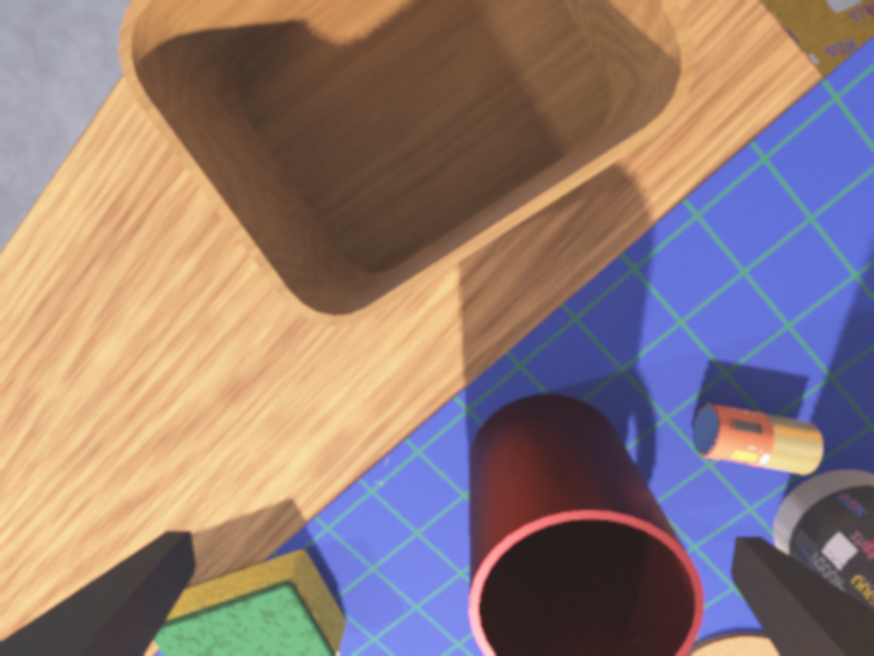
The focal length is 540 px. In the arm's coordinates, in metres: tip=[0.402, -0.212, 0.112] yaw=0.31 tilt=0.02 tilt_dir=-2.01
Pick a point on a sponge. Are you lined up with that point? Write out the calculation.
Sponge: at (256, 614)
Spot straight below the gripper: (463, 304)
Gap right in the image ≈ -0.111 m
Gap up in the image ≈ -0.164 m
Image right, in the arm's axes = (cos(yaw), sin(yaw)) = (cos(0.31), sin(0.31)) = (0.952, 0.305)
Image up, in the arm's axes = (-sin(yaw), cos(yaw)) = (-0.305, 0.952)
Move = gap right * image right + gap up * image up = -0.111 * (0.952, 0.305) + (-0.164) * (-0.305, 0.952) = (-0.056, -0.190) m
Goal = tip + move = (0.402, -0.212) + (-0.056, -0.190) = (0.346, -0.402) m
Length of the move = sqrt((-0.056)^2 + (-0.190)^2) = 0.198 m
Lined up (within 0.02 m)? 0.198 >= 0.02, so no
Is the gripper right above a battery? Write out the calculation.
Battery: at (757, 439)
Spot straight below the gripper: (463, 304)
Gap right in the image ≈ 0.140 m
Gap up in the image ≈ -0.058 m
Image right, in the arm's axes = (cos(yaw), sin(yaw)) = (cos(0.31), sin(0.31)) = (0.952, 0.305)
Image up, in the arm's axes = (-sin(yaw), cos(yaw)) = (-0.305, 0.952)
Move = gap right * image right + gap up * image up = 0.140 * (0.952, 0.305) + (-0.058) * (-0.305, 0.952) = (0.151, -0.013) m
Goal = tip + move = (0.402, -0.212) + (0.151, -0.013) = (0.553, -0.225) m
Length of the move = sqrt(0.151^2 + (-0.013)^2) = 0.152 m
Lined up (within 0.02 m)? 0.152 >= 0.02, so no
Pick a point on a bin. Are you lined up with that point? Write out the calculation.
Bin: at (396, 123)
Spot straight below the gripper: (463, 304)
Gap right in the image ≈ -0.031 m
Gap up in the image ≈ 0.087 m
Image right, in the arm's axes = (cos(yaw), sin(yaw)) = (cos(0.31), sin(0.31)) = (0.952, 0.305)
Image up, in the arm's axes = (-sin(yaw), cos(yaw)) = (-0.305, 0.952)
Move = gap right * image right + gap up * image up = -0.031 * (0.952, 0.305) + 0.087 * (-0.305, 0.952) = (-0.056, 0.073) m
Goal = tip + move = (0.402, -0.212) + (-0.056, 0.073) = (0.346, -0.139) m
Length of the move = sqrt((-0.056)^2 + 0.073^2) = 0.092 m
Lined up (within 0.02 m)? 0.092 >= 0.02, so no
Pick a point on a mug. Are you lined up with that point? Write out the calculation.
Mug: at (572, 562)
Spot straight below the gripper: (463, 304)
Gap right in the image ≈ 0.056 m
Gap up in the image ≈ -0.126 m
Image right, in the arm's axes = (cos(yaw), sin(yaw)) = (cos(0.31), sin(0.31)) = (0.952, 0.305)
Image up, in the arm's axes = (-sin(yaw), cos(yaw)) = (-0.305, 0.952)
Move = gap right * image right + gap up * image up = 0.056 * (0.952, 0.305) + (-0.126) * (-0.305, 0.952) = (0.092, -0.103) m
Goal = tip + move = (0.402, -0.212) + (0.092, -0.103) = (0.494, -0.315) m
Length of the move = sqrt(0.092^2 + (-0.103)^2) = 0.138 m
Lined up (within 0.02 m)? 0.138 >= 0.02, so no
